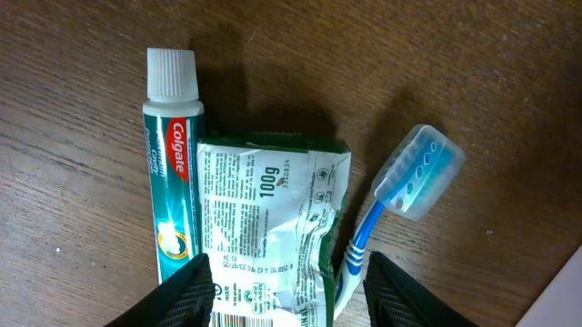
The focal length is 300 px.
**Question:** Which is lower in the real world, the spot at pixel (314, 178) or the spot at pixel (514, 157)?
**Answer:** The spot at pixel (514, 157).

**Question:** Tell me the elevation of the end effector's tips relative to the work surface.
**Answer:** Approximately 4.6cm.

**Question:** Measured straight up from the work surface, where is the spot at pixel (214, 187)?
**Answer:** Approximately 3.0cm.

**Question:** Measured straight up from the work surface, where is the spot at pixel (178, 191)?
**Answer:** Approximately 2.2cm.

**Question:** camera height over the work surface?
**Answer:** Approximately 12.6cm.

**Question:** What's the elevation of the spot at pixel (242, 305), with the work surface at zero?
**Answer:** Approximately 3.4cm.

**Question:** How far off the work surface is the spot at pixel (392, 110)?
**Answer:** Approximately 0.0cm.

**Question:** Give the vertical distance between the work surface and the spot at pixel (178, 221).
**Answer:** Approximately 2.1cm.

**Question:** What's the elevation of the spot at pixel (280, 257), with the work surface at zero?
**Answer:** Approximately 3.2cm.

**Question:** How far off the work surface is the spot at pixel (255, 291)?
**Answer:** Approximately 3.4cm.

